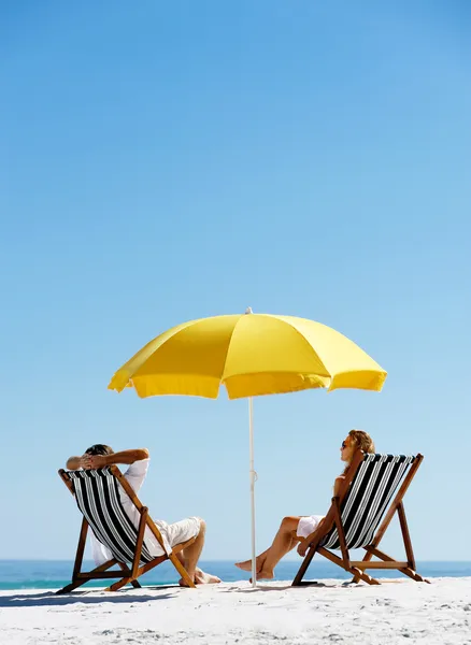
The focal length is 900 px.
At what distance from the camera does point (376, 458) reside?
6.52 metres

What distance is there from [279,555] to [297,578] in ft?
1.65

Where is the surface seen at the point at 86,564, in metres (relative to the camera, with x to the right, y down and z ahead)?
(-6.44, 10.49, 38.94)

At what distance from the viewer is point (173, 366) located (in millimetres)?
6383

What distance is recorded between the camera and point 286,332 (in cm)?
653

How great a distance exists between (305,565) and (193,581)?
38.4 inches

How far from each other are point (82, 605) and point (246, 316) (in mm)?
2402

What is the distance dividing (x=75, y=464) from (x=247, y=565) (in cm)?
174

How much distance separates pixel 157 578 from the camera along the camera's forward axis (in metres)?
33.1

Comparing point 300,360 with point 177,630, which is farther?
point 300,360

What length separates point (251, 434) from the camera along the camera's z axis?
7020mm

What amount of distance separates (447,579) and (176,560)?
7.60 ft

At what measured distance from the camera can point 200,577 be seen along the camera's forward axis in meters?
7.36

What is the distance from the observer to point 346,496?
21.6ft

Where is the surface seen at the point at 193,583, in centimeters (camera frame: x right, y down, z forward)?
(-33, 202, 699)

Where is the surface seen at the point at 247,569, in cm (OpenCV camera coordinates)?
(10, 202, 738)

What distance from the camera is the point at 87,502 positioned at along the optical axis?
21.6ft

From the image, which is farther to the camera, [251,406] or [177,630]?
[251,406]

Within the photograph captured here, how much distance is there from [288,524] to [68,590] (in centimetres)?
179

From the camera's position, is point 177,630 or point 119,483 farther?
point 119,483

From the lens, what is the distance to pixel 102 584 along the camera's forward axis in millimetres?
23609
